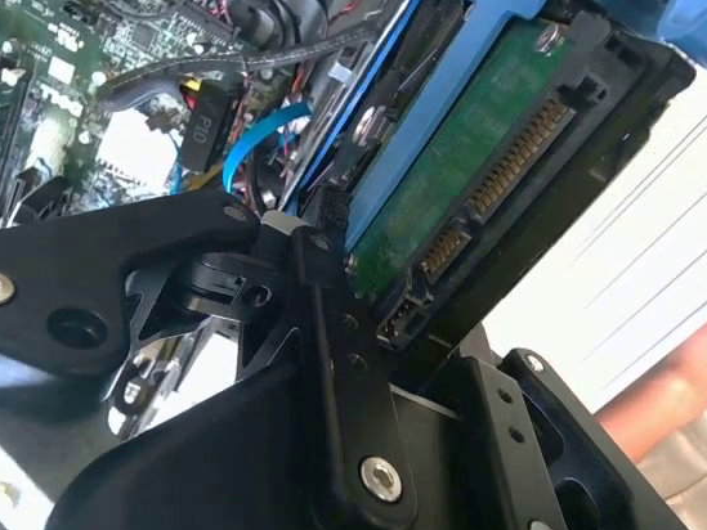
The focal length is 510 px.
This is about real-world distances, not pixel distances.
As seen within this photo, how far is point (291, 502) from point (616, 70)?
0.270ft

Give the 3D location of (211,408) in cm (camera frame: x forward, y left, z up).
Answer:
(7.0, 2.0, -2.0)

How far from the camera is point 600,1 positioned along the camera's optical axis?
0.09 m

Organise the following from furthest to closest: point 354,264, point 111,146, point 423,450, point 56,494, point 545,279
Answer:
point 545,279
point 111,146
point 354,264
point 423,450
point 56,494

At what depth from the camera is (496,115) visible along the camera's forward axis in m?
0.10

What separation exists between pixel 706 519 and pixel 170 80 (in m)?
0.67

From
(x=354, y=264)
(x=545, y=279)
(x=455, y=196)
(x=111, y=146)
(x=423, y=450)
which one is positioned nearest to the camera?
(x=423, y=450)

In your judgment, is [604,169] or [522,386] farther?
[522,386]

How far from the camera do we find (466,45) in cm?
12.0

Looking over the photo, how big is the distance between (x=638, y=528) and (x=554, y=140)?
0.218 ft

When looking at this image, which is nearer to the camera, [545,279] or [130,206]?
[130,206]

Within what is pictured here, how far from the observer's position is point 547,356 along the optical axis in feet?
1.44

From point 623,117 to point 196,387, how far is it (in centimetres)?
21.4

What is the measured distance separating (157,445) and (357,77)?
15.6cm

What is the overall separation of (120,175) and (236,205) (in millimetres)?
262

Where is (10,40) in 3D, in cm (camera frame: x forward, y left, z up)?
(29.1, 20.1, 13.2)

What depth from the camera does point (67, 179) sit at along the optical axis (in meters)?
0.34

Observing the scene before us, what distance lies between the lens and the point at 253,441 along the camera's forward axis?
0.07 meters

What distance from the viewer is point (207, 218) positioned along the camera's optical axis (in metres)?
0.10

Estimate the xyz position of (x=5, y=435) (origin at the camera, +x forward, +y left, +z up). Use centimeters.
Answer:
(6.0, 4.1, -2.0)

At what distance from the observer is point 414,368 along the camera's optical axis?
112mm

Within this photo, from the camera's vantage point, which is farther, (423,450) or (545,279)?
(545,279)

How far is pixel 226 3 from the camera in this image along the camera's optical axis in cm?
27.6
